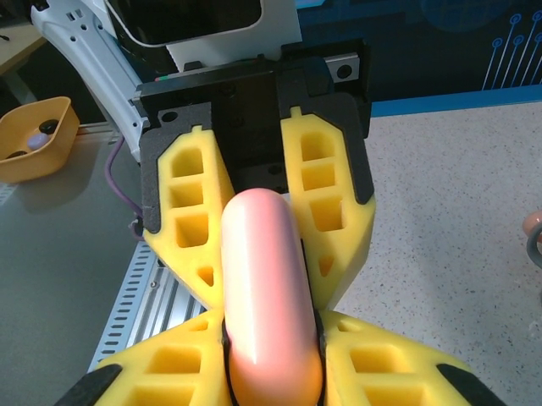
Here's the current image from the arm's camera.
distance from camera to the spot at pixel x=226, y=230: 0.09 meters
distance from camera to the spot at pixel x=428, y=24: 0.61 meters
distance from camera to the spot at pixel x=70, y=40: 0.36 meters
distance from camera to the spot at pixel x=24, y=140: 0.78 meters
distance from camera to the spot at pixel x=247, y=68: 0.13 meters
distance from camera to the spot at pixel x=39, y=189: 0.67 meters
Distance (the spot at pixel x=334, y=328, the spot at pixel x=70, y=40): 0.43 meters
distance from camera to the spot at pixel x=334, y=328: 0.08 meters
